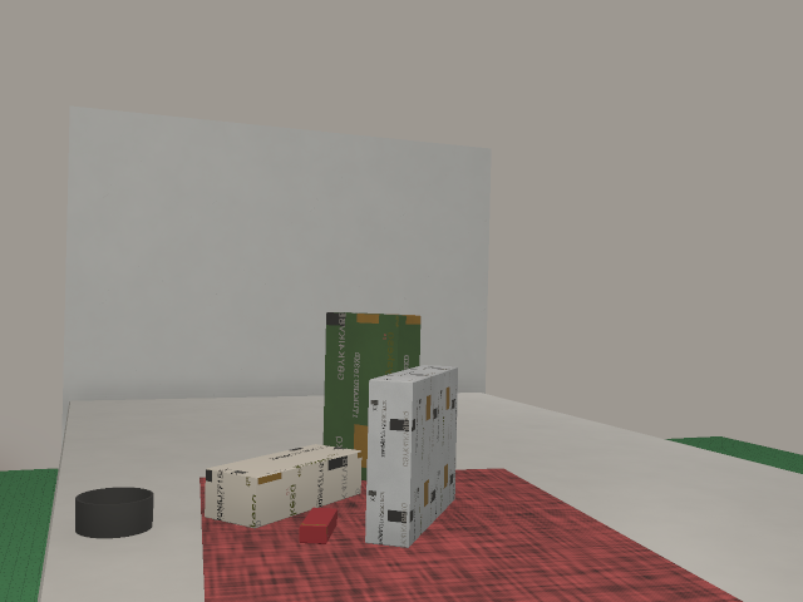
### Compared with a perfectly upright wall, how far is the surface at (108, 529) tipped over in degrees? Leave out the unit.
2

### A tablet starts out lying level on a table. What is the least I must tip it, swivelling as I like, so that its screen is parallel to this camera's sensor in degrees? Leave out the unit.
90

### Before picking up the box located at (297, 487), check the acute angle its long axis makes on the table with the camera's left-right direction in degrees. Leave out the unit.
58

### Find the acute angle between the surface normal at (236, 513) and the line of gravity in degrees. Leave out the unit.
90

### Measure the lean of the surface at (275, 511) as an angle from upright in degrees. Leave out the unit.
0

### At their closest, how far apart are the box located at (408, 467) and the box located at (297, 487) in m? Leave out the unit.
0.05

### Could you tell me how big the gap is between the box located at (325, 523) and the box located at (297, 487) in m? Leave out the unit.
0.03

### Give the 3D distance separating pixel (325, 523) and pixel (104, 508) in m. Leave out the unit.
0.16

